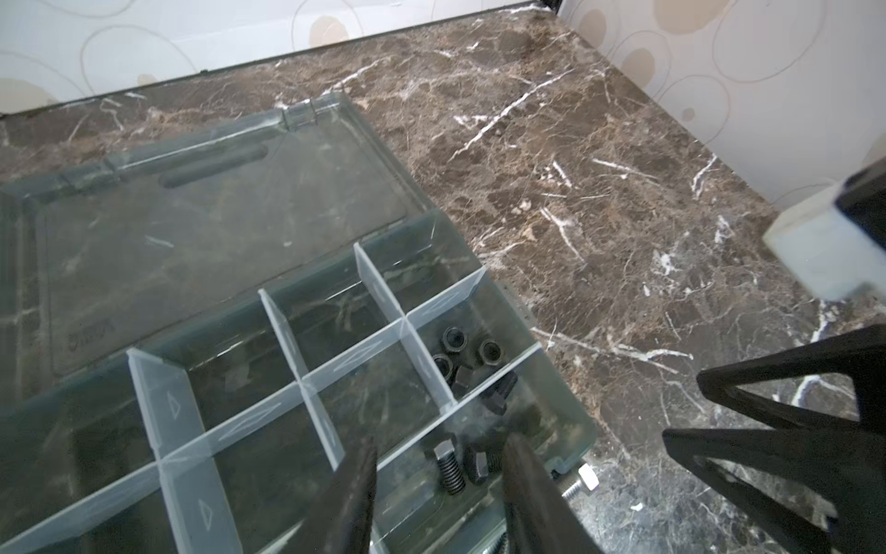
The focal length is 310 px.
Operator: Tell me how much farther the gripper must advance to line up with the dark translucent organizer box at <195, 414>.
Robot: 9.1 cm.
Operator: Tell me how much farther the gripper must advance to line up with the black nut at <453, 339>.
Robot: 15.1 cm.
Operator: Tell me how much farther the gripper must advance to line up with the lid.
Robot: 19.6 cm.
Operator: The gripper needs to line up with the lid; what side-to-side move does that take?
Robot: Left by 25.3 cm.
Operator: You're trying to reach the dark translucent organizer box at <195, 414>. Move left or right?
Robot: Left.
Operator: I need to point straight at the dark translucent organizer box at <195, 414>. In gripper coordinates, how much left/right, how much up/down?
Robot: Left by 16.5 cm / down by 8.7 cm.
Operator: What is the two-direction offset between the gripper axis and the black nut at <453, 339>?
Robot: Right by 1.4 cm / down by 7.5 cm.
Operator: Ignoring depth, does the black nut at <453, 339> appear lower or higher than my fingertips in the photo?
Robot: Higher.
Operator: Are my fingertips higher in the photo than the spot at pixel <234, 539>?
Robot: Yep.
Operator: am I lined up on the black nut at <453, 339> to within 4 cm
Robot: Nope.
